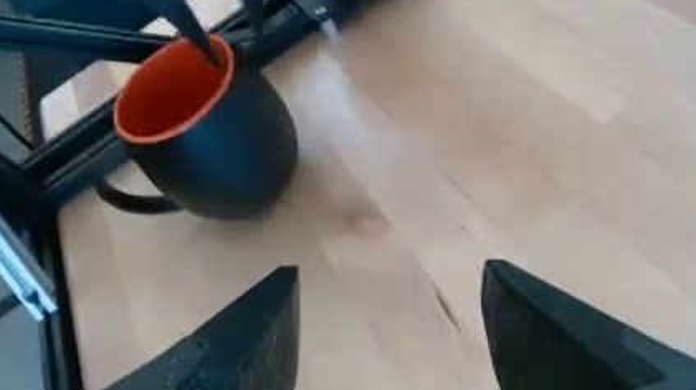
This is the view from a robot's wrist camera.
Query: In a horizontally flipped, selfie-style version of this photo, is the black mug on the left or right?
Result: right
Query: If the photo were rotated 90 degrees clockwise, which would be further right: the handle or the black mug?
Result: the black mug
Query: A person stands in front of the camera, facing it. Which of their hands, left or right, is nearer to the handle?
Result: right
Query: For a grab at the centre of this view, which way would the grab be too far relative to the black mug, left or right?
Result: right
